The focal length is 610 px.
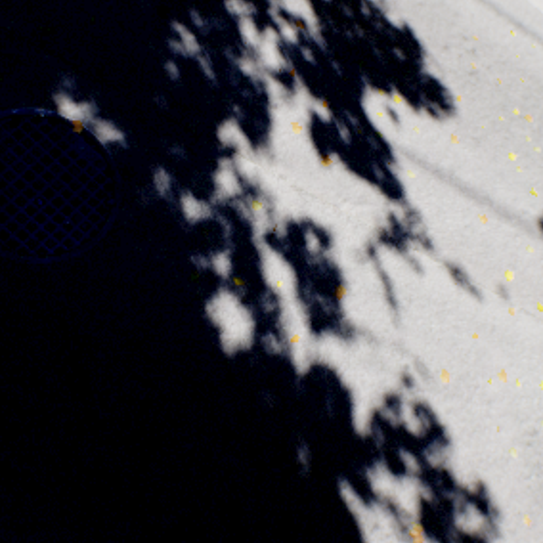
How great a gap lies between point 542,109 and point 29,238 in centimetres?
598

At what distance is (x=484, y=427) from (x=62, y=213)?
397cm

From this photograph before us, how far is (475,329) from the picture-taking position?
19.0 ft

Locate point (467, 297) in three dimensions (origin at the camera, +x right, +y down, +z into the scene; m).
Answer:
(1.80, 0.21, 5.86)

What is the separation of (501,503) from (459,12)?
517cm

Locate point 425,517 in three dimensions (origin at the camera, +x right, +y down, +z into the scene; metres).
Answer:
(1.18, 1.89, 5.03)

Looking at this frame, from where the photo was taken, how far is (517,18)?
7495mm

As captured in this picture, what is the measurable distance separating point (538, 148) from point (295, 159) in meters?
3.27

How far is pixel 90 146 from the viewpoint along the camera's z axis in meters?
4.43

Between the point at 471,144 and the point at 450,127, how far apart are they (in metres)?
0.30

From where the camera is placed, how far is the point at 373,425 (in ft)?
16.5

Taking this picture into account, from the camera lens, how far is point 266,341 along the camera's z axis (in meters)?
4.74

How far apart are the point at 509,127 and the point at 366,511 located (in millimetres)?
4415

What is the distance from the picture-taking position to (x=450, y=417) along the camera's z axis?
17.7 feet

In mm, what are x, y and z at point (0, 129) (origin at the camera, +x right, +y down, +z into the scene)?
(-1920, -1020, 4142)

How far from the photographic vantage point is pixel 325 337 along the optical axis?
5.00 m

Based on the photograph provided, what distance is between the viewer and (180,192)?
4697mm

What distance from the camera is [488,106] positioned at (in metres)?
6.77
